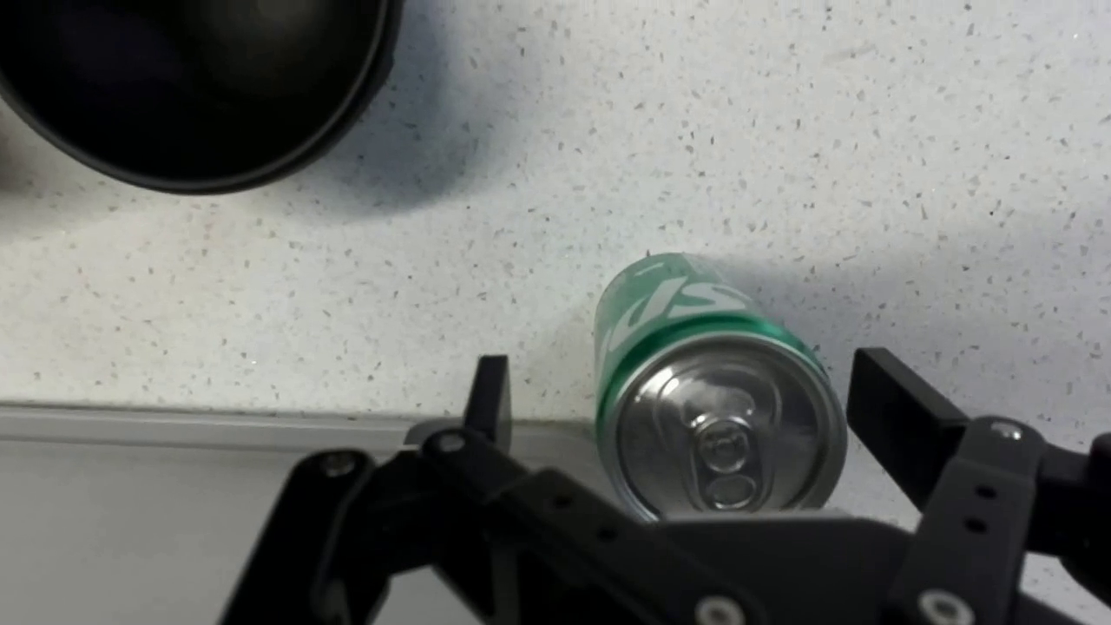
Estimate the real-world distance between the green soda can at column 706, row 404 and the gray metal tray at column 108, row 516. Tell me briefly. Roughly 26.2 cm in a straight line.
